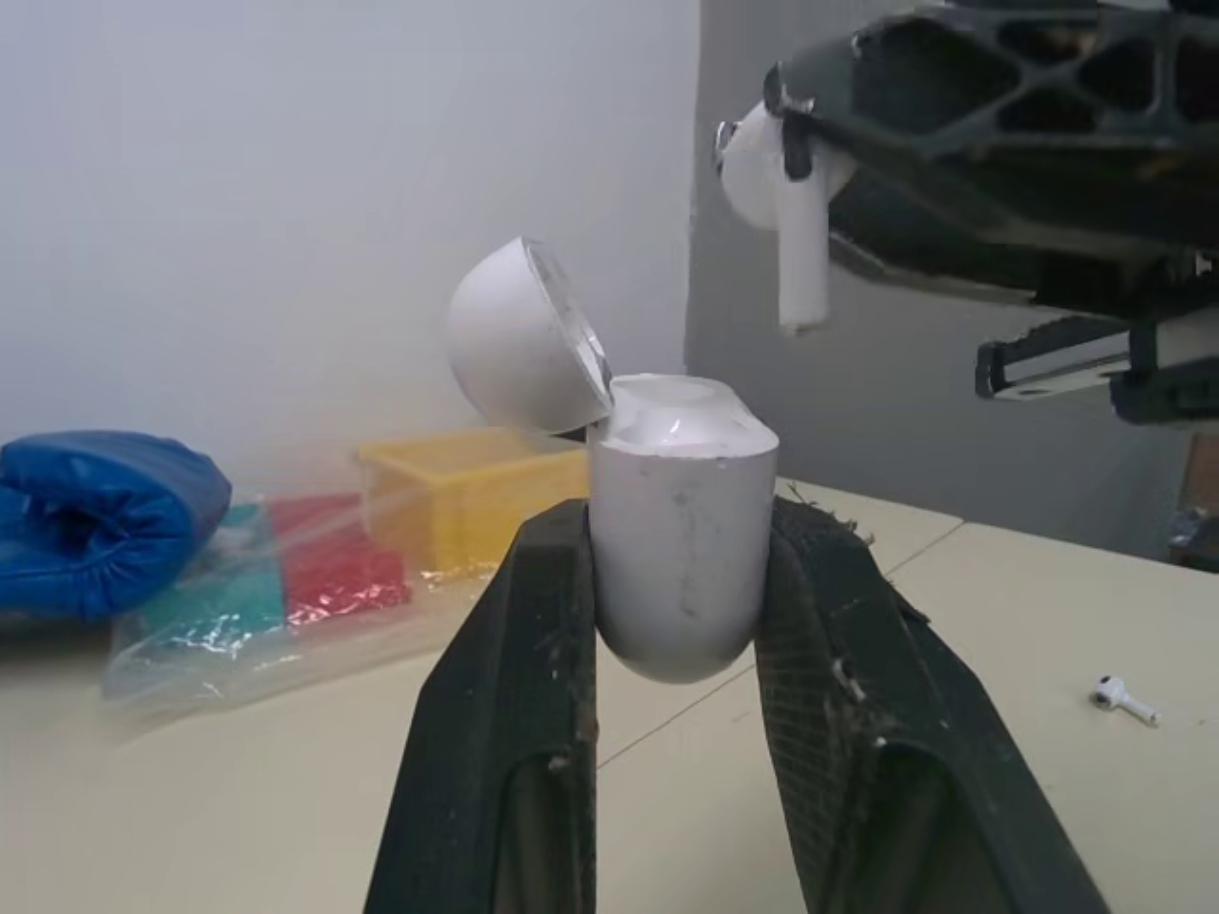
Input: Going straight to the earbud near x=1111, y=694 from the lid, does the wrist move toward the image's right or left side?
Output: Right
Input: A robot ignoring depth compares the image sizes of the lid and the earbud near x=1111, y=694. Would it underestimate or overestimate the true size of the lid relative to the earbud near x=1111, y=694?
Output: Overestimate
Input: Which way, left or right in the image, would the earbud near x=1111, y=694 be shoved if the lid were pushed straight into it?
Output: Right
